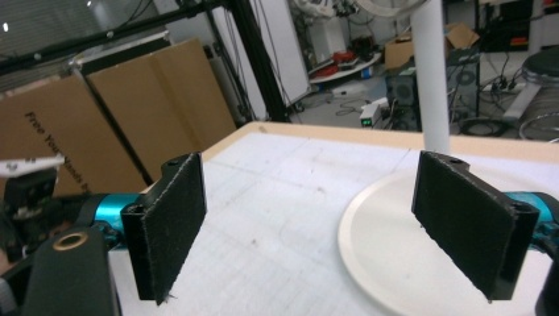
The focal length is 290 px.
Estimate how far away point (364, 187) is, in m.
0.381
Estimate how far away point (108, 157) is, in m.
1.838
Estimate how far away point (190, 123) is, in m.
2.156
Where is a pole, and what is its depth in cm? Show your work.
Pixel: (435, 73)
Opposite edges: (417, 78), (445, 76)
Span in pixels = √((445 − 417)² + (78 − 76)²) = 28 px
True span ≈ 2.1 cm
Depth = focal length × true span ÷ span in pixels = 290 × 2.1 ÷ 28 = 21.8 cm
